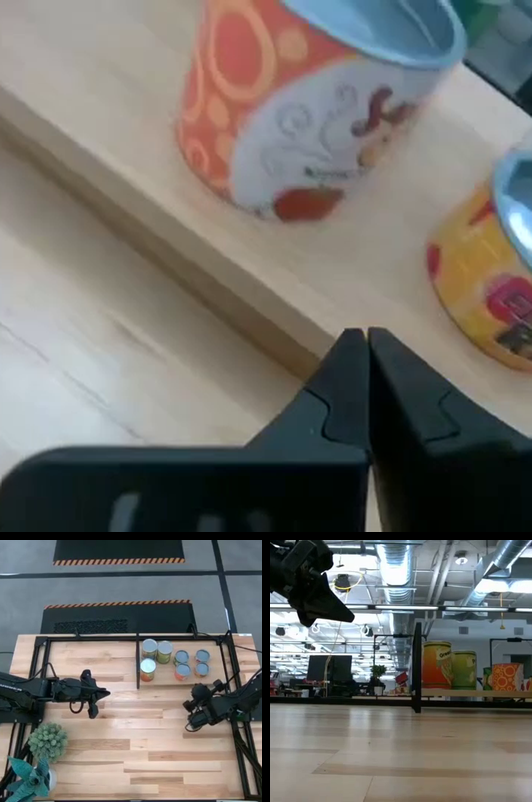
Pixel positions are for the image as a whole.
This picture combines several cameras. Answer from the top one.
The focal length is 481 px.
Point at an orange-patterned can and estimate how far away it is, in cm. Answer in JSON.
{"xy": [296, 89], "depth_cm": 10.4}
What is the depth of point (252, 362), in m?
0.167
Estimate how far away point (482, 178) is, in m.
0.204
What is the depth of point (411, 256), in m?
0.159
